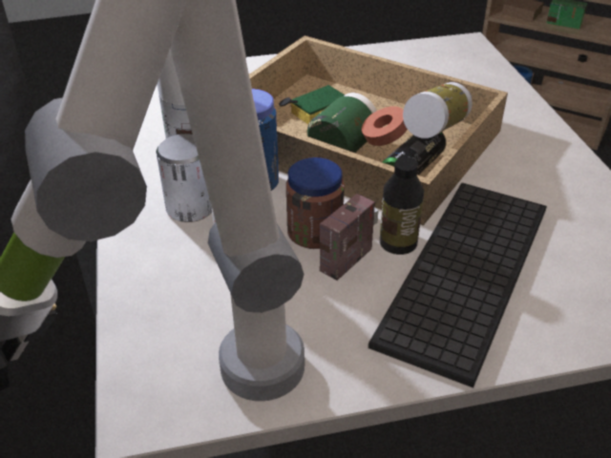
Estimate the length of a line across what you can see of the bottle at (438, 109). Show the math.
Actual size ≈ 6.3 cm
Edges: (428, 89), (447, 128)
Size in pixels = √((447 − 428)² + (128 − 89)²) = 43 px
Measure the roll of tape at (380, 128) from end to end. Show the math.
Actual size ≈ 6.3 cm
Edges: (365, 136), (402, 117)
Size in pixels = √((402 − 365)² + (136 − 117)²) = 42 px
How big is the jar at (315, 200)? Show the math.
Actual size ≈ 12.4 cm
Edges: (315, 157), (315, 248)
Size in pixels = 248 − 157 = 91 px
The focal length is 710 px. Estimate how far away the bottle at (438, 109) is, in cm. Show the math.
Depth = focal length × actual size / size in pixels = 710 × 6.3 / 43 = 104.0 cm
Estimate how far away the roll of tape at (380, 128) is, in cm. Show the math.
Depth = focal length × actual size / size in pixels = 710 × 6.3 / 42 = 106.5 cm
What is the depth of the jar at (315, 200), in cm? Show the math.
Depth = focal length × actual size / size in pixels = 710 × 12.4 / 91 = 96.7 cm
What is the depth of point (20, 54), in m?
3.45
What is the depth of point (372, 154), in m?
1.17
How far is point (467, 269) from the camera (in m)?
0.93
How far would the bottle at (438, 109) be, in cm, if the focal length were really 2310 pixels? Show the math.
Depth = focal length × actual size / size in pixels = 2310 × 6.3 / 43 = 338.4 cm
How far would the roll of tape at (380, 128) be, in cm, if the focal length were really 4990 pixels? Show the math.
Depth = focal length × actual size / size in pixels = 4990 × 6.3 / 42 = 748.5 cm
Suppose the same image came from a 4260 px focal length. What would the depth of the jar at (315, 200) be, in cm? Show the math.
Depth = focal length × actual size / size in pixels = 4260 × 12.4 / 91 = 580.5 cm
